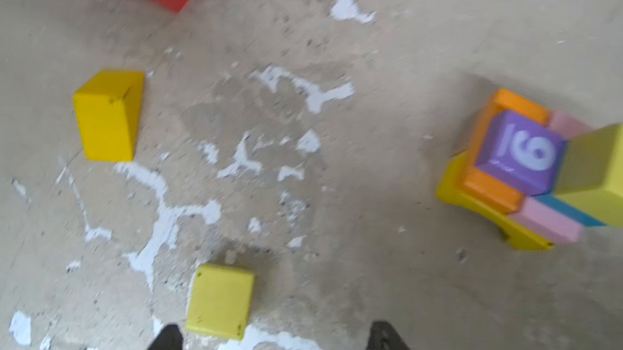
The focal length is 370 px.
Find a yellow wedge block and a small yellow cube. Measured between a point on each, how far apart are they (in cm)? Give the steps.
Yellow wedge block: pixel (108, 115), depth: about 21.5 cm
Small yellow cube: pixel (221, 301), depth: about 18.5 cm
Gap across the image: about 11.3 cm
Depth gap = 21.5 - 18.5 = 3.0 cm
Total distance = sqrt(gap across the image^2 + depth gap^2) = sqrt(11.3^2 + 3.0^2) = 11.7 cm
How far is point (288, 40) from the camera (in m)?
0.258
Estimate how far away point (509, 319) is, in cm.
21.5
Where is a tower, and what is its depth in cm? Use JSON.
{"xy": [548, 173], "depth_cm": 17.6}
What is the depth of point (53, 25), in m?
0.255
